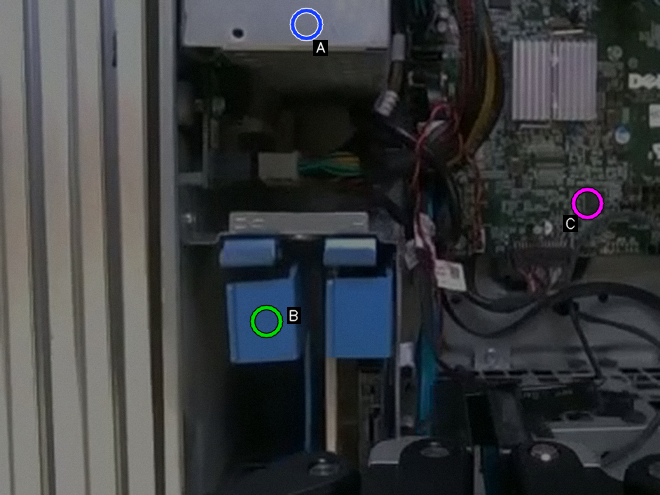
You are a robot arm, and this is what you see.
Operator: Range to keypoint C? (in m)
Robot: about 0.349 m
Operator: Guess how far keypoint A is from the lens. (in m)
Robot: about 0.206 m
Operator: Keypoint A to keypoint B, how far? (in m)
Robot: about 0.094 m
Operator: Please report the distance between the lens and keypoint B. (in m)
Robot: about 0.227 m
